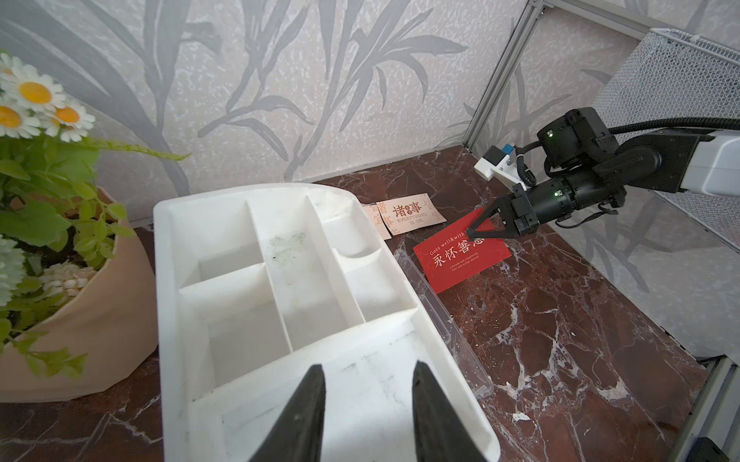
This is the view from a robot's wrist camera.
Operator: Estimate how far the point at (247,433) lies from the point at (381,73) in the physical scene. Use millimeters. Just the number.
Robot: 596
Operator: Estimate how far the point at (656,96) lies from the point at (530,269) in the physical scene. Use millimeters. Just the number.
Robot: 366
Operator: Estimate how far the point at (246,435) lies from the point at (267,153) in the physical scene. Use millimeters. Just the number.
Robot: 487
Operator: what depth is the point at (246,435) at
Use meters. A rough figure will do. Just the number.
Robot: 0.17
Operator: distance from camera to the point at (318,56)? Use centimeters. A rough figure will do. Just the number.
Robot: 47
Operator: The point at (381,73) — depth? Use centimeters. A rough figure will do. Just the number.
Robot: 56
